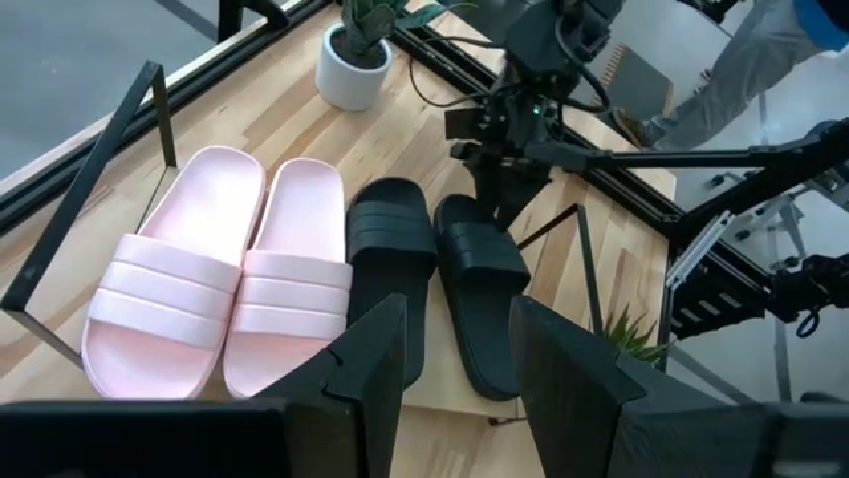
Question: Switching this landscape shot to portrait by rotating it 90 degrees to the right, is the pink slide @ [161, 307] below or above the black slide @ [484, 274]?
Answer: above

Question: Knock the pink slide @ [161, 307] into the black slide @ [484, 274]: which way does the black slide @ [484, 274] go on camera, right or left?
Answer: right

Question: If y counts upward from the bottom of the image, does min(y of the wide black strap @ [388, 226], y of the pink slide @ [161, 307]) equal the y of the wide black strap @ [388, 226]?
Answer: no

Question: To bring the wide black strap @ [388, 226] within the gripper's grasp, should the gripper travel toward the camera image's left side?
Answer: yes

